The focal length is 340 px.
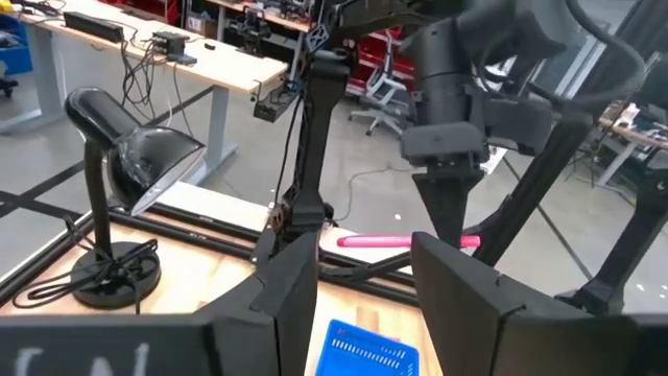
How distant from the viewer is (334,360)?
542mm

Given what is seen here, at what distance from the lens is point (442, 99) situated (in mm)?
294

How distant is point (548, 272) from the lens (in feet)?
8.537

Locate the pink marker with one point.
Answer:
[386,242]

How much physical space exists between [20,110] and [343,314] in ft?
9.559

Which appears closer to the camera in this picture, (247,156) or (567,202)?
(247,156)

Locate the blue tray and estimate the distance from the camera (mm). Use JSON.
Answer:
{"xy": [370, 351], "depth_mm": 557}

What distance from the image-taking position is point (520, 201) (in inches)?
21.95

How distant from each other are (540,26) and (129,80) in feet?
6.624

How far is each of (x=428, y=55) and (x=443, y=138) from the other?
0.347 feet

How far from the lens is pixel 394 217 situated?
102.88 inches

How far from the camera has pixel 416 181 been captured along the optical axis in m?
0.302

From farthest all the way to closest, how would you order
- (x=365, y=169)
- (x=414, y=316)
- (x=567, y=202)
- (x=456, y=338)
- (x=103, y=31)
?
(x=567, y=202) > (x=365, y=169) > (x=103, y=31) > (x=414, y=316) > (x=456, y=338)

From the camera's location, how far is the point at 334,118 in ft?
13.180

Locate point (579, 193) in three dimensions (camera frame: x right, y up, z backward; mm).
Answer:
(3097, -34, -4265)

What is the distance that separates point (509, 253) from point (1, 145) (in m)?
3.547

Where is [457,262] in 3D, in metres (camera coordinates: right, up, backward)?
(0.029, -0.017, -0.081)

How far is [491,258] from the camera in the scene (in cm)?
62.0
